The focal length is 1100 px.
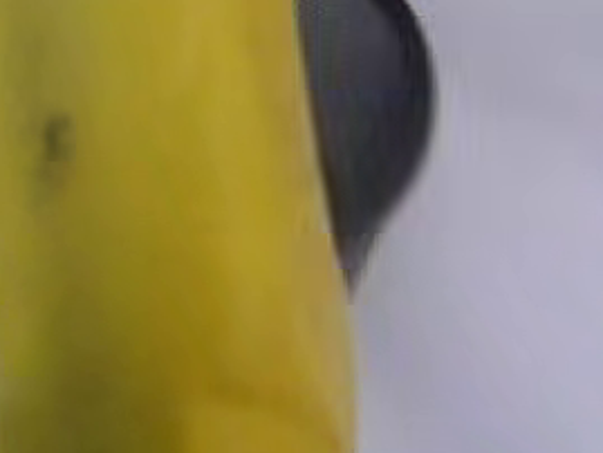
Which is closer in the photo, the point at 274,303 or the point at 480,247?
the point at 274,303

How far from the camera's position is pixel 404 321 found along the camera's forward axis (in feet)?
1.060

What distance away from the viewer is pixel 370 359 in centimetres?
31.8

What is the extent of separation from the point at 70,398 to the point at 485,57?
0.924 feet

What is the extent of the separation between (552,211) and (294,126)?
0.820ft

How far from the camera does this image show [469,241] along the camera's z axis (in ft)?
1.095

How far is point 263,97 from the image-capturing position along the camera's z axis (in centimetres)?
9.6

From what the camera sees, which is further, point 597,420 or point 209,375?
point 597,420

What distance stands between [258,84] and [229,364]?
24 millimetres

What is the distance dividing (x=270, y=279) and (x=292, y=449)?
0.049ft

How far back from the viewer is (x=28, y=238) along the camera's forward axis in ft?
0.304

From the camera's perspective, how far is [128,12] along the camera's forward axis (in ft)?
0.303

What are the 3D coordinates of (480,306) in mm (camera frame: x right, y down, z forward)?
(51, 23, 327)

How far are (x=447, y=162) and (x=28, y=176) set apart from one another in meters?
0.258

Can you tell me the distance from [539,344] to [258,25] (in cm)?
24.4

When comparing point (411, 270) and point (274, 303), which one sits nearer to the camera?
point (274, 303)

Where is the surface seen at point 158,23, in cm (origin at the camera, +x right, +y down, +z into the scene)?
(-1.2, -1.7, 9.2)

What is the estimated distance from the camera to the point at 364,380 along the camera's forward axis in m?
0.316

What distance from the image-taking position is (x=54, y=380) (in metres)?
0.091

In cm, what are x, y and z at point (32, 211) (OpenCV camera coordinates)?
(-2.3, -0.1, 9.2)

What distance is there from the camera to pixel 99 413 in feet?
0.295
